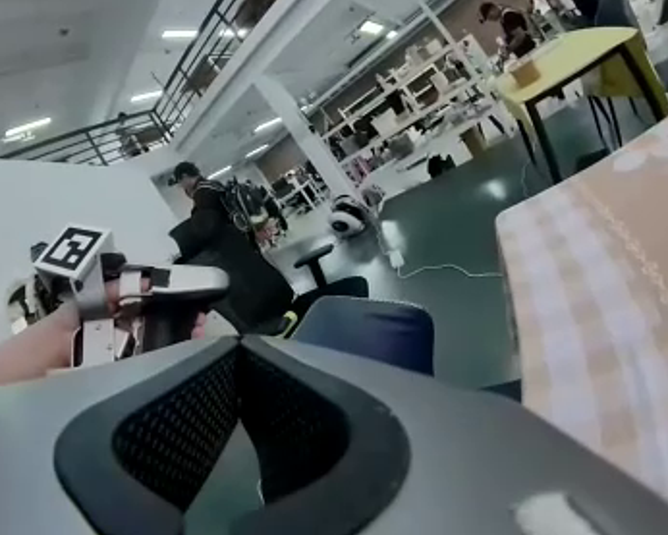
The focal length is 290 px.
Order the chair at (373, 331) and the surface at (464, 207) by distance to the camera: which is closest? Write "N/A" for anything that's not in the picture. The chair at (373, 331) is closer to the camera.
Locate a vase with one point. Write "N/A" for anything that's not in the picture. N/A
